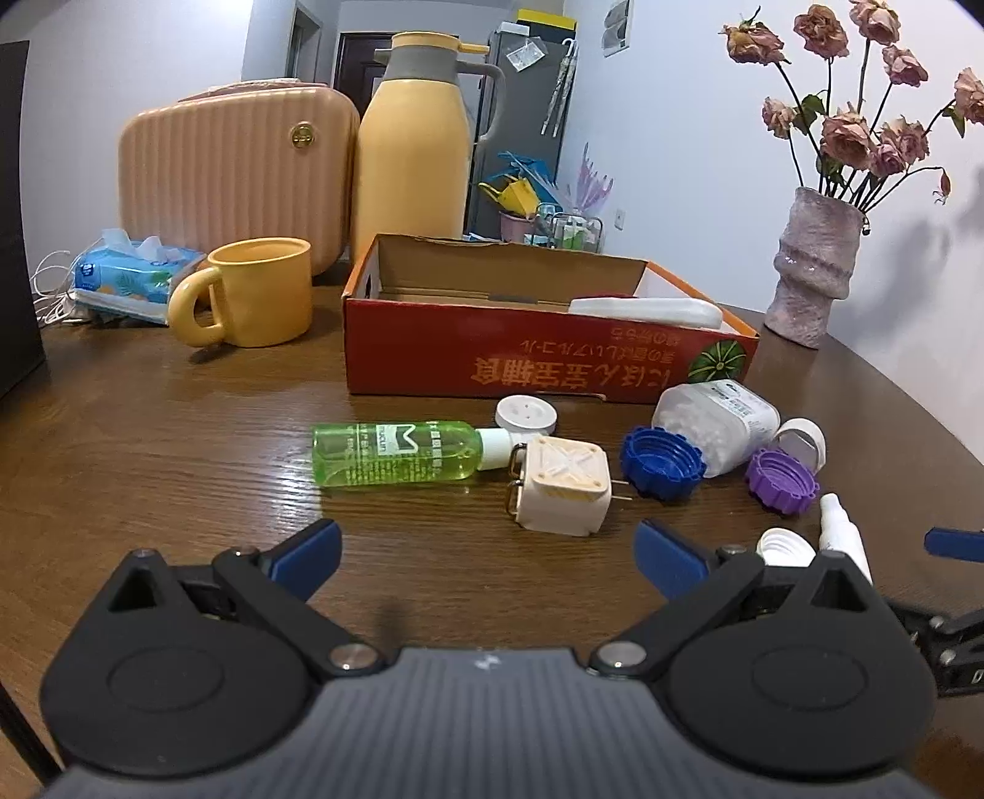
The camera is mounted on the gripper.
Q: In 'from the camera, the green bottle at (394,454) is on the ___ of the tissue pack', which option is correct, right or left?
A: Right.
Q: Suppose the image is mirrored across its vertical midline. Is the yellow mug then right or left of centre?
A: Right.
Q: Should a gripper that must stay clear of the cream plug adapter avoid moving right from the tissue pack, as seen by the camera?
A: Yes.
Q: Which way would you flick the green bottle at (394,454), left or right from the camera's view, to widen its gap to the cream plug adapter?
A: Left.
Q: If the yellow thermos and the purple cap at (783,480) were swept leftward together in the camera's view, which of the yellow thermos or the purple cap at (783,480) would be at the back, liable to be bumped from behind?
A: The purple cap.
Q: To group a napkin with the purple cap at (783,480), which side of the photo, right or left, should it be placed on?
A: Right.
